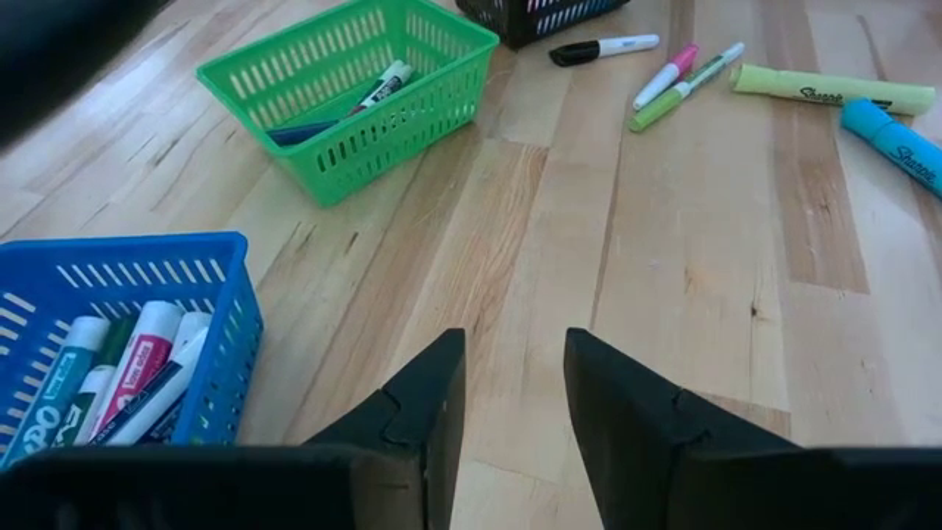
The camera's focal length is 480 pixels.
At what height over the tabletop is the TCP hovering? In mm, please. about 108 mm
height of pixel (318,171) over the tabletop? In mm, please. about 32 mm
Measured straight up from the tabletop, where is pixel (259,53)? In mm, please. about 51 mm
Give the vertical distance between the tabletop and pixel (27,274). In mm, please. about 47 mm
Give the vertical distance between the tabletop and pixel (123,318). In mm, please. about 17 mm
